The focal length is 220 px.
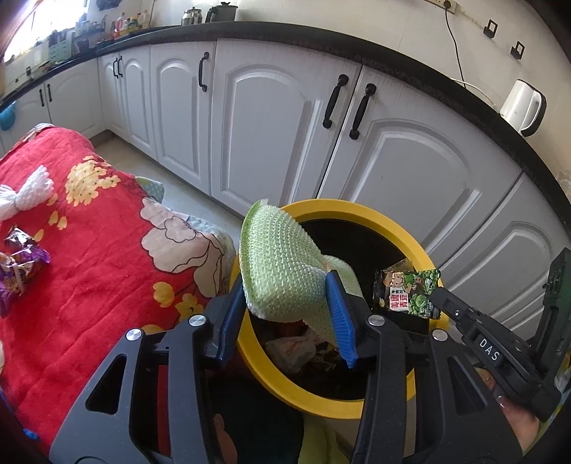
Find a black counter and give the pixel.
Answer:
(321, 39)

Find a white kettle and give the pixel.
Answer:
(523,106)

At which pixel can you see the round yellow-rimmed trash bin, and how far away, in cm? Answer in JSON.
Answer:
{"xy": [357, 211], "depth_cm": 30.2}

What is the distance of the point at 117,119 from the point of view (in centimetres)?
95.0

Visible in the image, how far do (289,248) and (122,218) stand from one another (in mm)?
144

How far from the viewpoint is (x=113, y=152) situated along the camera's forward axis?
1.048 m

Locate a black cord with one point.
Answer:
(453, 39)

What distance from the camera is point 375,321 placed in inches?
2.87

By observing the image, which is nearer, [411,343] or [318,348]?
[411,343]

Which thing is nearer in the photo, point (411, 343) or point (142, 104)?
point (411, 343)

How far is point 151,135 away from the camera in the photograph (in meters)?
0.833

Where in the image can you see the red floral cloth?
(89, 257)

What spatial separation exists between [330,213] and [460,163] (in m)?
0.302

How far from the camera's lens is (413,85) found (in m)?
0.284

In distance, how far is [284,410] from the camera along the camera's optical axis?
17.2 centimetres

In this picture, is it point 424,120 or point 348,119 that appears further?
point 348,119

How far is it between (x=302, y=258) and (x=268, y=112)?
479 mm

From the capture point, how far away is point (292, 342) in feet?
1.098

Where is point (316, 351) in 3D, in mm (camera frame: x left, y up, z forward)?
(-56, -221, 345)

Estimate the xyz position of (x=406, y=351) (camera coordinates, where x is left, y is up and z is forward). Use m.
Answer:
(-0.044, -0.044, 0.061)

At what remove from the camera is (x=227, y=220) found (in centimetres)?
89.6

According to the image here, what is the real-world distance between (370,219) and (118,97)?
139.5 cm
